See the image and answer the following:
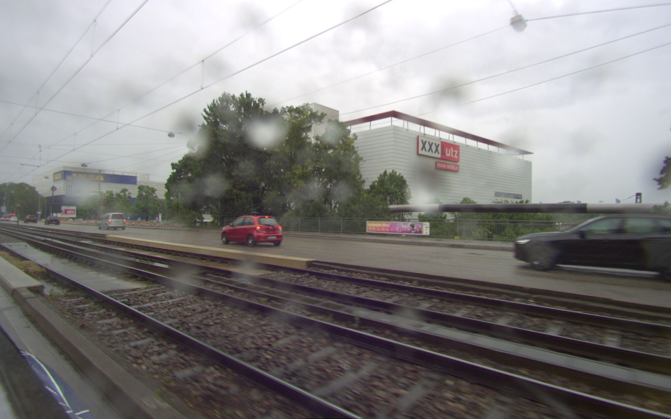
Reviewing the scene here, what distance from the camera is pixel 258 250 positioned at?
46.6ft

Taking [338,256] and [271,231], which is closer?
[338,256]

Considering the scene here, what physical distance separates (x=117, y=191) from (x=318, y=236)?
55618 millimetres

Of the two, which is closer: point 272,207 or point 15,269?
point 15,269

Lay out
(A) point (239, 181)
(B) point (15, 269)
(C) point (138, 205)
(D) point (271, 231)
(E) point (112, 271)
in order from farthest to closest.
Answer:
(C) point (138, 205), (A) point (239, 181), (D) point (271, 231), (E) point (112, 271), (B) point (15, 269)

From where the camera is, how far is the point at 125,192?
6503 centimetres

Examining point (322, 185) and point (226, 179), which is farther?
point (226, 179)

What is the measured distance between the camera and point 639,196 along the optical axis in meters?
32.4

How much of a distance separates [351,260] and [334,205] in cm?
2753

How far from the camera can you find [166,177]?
1692 inches

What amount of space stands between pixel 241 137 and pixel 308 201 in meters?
11.1

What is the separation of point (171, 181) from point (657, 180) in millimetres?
43257

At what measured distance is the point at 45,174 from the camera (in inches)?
2545

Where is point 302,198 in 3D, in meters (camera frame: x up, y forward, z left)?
(1.09, 38.42, 3.04)

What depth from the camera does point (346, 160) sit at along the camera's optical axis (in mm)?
34585

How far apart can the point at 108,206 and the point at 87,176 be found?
12.1 metres

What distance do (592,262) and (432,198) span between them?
225 ft

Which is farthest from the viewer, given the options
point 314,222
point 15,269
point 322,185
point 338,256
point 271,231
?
point 322,185

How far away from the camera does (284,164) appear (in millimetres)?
40251

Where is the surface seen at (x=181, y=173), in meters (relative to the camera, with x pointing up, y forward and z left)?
(4.11, 42.23, 18.04)

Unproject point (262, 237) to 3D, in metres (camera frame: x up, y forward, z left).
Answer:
(-1.29, 15.76, 3.04)

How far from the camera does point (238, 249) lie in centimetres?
1466

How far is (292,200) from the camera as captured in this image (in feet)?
125
